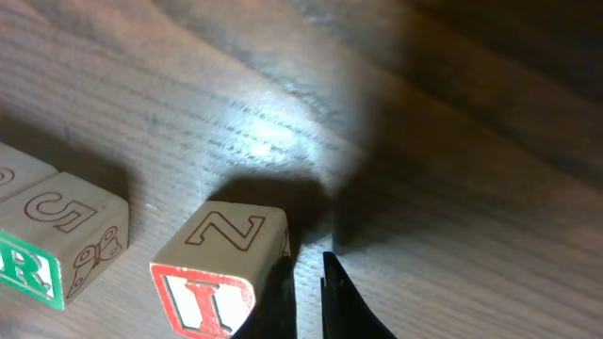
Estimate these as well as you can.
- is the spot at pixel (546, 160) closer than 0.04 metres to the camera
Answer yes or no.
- no
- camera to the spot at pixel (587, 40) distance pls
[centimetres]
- approximately 6.0 centimetres
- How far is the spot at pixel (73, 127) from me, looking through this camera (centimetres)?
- approximately 10.5 centimetres
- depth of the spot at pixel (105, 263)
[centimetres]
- approximately 11.7 centimetres
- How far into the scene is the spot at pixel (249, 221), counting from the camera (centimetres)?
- approximately 9.4 centimetres
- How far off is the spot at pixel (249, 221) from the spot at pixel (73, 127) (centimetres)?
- approximately 7.1 centimetres
